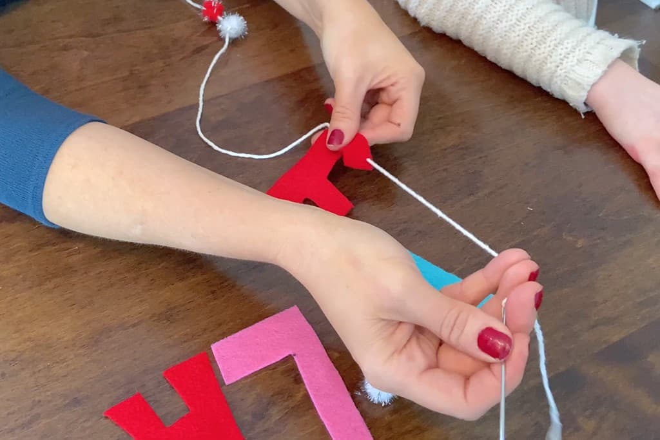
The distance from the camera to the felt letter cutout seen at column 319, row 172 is 26.0 in.
